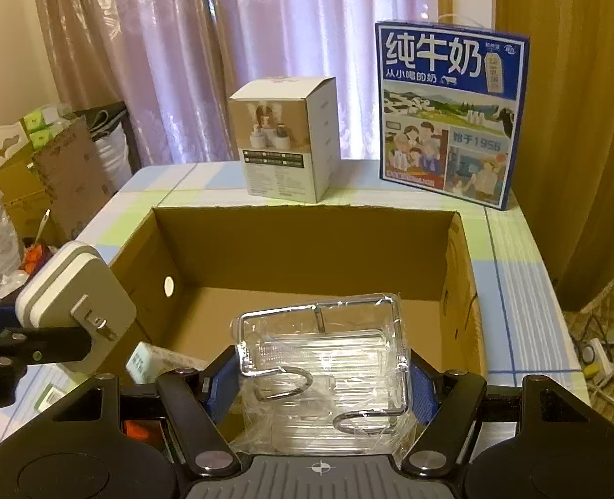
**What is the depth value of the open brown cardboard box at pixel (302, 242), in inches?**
15.0 in

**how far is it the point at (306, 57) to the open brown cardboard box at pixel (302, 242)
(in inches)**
48.1 in

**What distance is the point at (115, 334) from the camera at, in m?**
0.185 m

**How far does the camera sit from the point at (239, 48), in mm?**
1302 mm

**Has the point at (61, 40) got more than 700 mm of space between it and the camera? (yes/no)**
Yes

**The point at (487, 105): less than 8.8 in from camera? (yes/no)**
No

